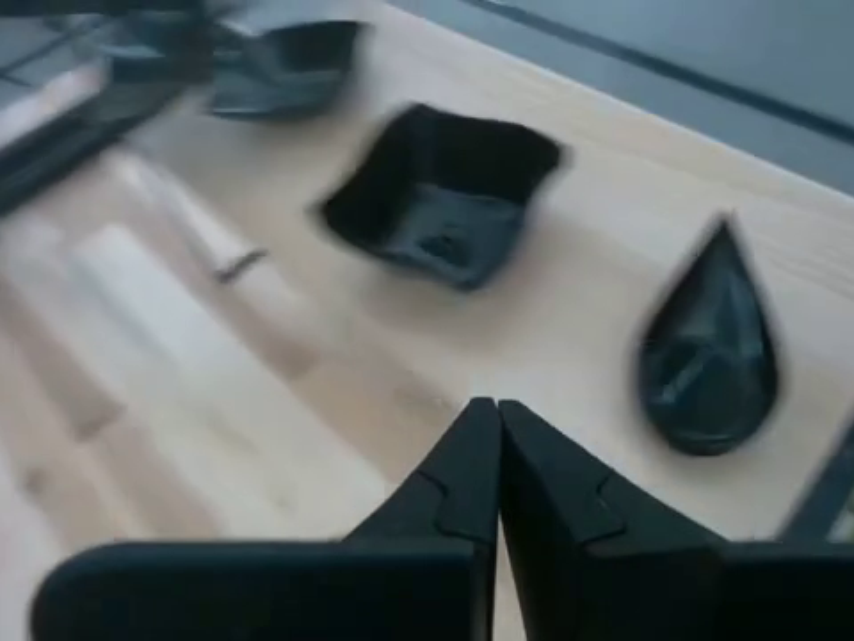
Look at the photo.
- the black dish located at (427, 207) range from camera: 29 cm.
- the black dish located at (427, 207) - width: 8 cm.
